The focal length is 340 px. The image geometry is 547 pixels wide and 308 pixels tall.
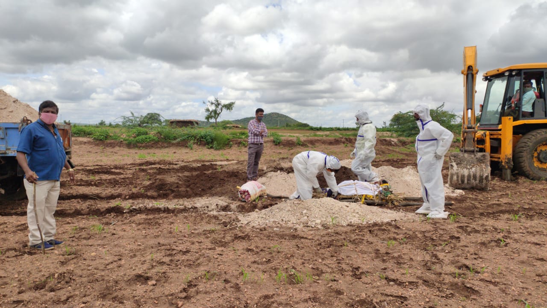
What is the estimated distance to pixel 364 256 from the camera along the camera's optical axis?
3.82 metres

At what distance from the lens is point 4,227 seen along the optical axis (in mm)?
4738

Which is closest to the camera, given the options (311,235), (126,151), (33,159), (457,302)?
(457,302)

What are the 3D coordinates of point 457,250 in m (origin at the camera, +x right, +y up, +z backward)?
(2.13, -1.12, -3.96)

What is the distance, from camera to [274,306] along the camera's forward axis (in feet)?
9.16

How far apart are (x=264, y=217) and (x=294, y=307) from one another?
255 cm

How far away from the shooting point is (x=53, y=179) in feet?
12.7

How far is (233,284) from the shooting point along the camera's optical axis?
3.16m

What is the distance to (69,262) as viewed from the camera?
3611mm

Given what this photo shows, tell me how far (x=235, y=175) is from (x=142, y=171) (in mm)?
3033

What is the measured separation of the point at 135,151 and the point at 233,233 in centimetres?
1335

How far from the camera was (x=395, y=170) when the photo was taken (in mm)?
8383

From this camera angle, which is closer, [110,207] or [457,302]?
[457,302]

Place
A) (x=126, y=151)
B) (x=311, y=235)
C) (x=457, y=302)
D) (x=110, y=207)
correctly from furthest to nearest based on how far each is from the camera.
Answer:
(x=126, y=151)
(x=110, y=207)
(x=311, y=235)
(x=457, y=302)

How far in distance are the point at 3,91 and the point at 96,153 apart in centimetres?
924

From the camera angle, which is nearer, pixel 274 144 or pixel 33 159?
pixel 33 159

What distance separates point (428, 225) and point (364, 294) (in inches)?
97.5

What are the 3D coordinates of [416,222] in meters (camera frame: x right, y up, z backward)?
(2.14, -1.03, -5.11)

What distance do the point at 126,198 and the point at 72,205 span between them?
0.94m

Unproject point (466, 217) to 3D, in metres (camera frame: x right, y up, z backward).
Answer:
(3.04, -1.00, -5.39)

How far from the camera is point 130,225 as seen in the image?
497 cm

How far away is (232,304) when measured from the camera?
282cm

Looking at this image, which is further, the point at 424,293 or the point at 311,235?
the point at 311,235
